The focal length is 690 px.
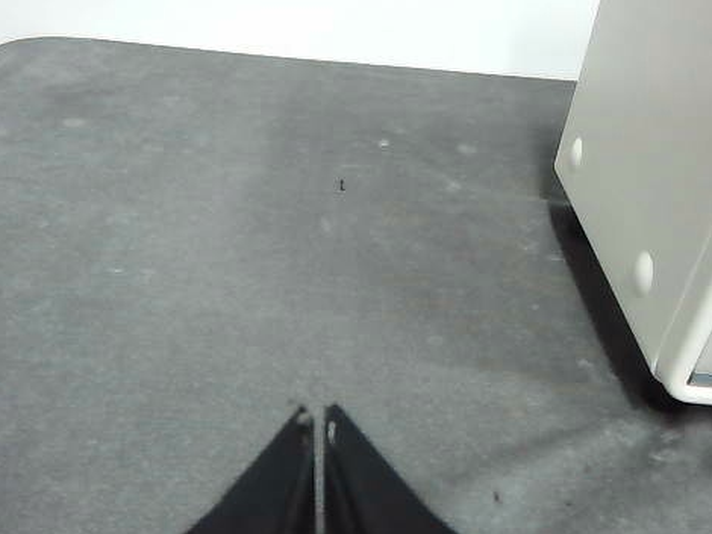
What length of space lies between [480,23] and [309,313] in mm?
455

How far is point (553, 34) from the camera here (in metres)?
0.69

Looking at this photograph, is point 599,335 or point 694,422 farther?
point 599,335

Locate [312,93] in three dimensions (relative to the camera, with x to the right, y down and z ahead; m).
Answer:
(-0.040, -0.160, 0.628)

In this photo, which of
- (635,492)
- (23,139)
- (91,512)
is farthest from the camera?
(23,139)

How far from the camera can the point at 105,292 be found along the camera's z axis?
1.137ft

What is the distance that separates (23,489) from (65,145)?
313mm

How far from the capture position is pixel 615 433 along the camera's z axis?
0.30 m

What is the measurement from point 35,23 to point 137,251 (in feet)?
1.44

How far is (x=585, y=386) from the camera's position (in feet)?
1.05

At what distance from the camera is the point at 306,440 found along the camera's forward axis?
10.7 centimetres

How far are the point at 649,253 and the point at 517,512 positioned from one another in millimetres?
123

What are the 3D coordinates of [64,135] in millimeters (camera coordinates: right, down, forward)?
(-219, -99, 507)

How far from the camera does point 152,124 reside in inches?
21.14

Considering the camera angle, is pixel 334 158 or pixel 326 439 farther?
pixel 334 158

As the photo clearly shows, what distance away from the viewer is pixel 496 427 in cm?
29.3

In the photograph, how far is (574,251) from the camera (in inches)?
16.66

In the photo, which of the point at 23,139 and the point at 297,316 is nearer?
the point at 297,316

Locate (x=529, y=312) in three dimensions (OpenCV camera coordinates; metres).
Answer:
(0.090, 0.024, 0.365)

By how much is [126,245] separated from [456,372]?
198 mm

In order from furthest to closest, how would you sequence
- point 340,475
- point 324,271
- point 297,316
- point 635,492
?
point 324,271 → point 297,316 → point 635,492 → point 340,475

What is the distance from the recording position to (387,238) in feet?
1.37

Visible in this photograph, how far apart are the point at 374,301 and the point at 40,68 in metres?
0.45
